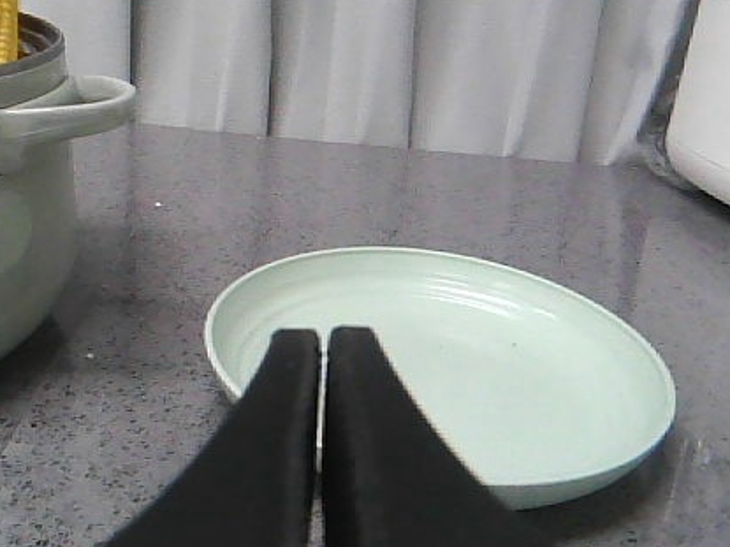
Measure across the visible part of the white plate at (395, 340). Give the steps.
Actual span ≈ 19.6 cm
Opposite edges: (238, 280), (656, 442)
Span in the image = √((656 - 238)² + (442 - 280)²) = 448 px
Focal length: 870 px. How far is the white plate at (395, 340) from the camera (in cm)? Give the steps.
Distance = focal length × actual span / span in the image = 870 × 19.6 / 448 = 38.1 cm
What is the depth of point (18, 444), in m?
0.331
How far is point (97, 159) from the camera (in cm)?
67.6
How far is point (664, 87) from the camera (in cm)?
76.0
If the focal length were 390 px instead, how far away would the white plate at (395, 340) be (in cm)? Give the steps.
Distance = focal length × actual span / span in the image = 390 × 19.6 / 448 = 17.1 cm
